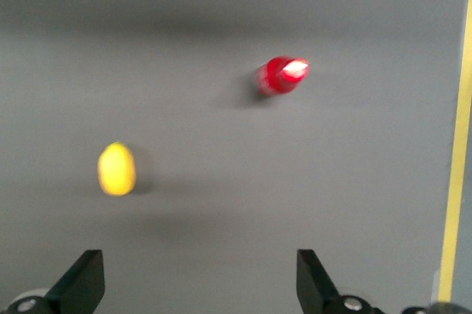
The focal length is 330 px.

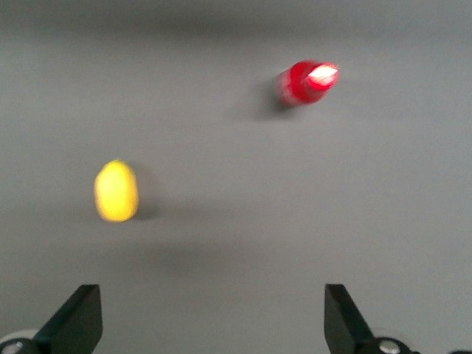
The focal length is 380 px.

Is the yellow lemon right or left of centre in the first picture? Left.
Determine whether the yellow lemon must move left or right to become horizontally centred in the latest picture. Right.
